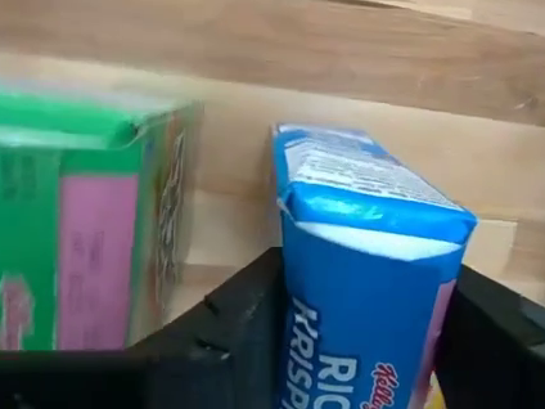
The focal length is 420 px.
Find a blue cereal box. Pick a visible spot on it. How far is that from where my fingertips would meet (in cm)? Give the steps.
Where the fingertips would meet: pixel (353, 262), depth ≈ 10.9 cm
Blue cereal box: pixel (374, 229), depth ≈ 7.5 cm
Ahead = object depth − fingertip depth = 7.5 − 10.9 = -3.4 cm
Right of the fingertips ≈ 0.1 cm
Down from the fingertips ≈ -1.2 cm
Total distance = √(ahead² + right² + down²) = √((-3.4)² + 0.1² + (-1.2)²) = 3.6 cm
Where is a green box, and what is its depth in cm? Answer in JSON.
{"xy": [40, 169], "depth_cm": 6.4}
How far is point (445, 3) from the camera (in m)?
0.19
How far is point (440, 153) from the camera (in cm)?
21.1
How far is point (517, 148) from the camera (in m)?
0.22
